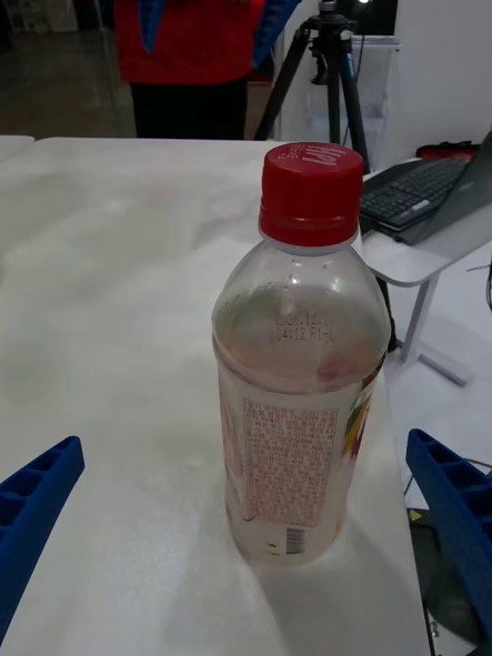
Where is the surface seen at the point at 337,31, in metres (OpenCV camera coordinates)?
(0.237, -0.771, 1.113)

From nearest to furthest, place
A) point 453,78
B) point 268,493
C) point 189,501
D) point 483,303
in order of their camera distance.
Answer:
point 268,493 → point 189,501 → point 483,303 → point 453,78

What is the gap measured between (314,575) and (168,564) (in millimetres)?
80

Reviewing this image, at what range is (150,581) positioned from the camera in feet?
0.768

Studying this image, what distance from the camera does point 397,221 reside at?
0.868 metres

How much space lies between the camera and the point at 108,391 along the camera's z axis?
0.340m

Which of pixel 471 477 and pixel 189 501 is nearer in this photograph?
pixel 471 477

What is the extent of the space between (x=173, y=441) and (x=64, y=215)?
1.337 ft

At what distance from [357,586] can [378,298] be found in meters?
0.165

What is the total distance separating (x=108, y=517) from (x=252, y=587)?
95 millimetres

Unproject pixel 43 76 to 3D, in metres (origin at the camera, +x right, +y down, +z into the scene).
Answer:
(-2.152, -2.685, 4.587)

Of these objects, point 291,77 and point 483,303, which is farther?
point 483,303

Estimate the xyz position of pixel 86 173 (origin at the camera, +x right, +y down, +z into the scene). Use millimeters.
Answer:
(-258, -249, 699)

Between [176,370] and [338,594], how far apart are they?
19.7 centimetres

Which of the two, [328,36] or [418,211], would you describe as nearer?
[418,211]

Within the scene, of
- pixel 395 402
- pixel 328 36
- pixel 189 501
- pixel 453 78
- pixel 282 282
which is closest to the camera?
pixel 282 282

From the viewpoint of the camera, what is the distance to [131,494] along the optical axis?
0.897ft

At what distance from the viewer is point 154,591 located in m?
0.231

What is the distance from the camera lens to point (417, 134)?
2350mm

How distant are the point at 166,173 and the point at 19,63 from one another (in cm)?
586.2

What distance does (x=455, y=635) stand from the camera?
21.28 inches

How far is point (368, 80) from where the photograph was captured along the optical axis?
2.168 meters

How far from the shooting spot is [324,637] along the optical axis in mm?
212
